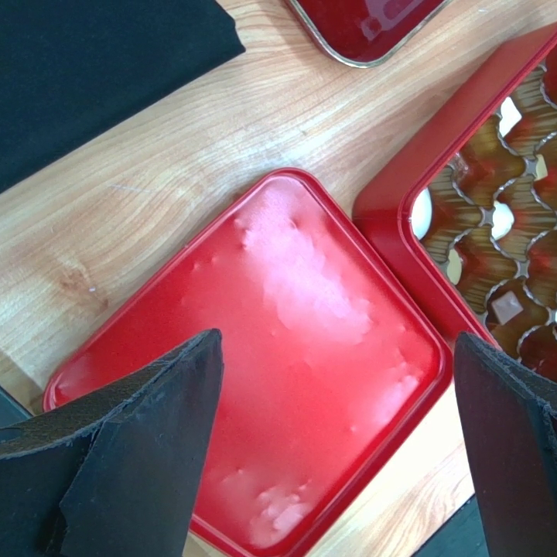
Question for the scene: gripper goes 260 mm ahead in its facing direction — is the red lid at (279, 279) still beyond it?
Nope
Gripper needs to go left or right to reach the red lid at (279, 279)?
left
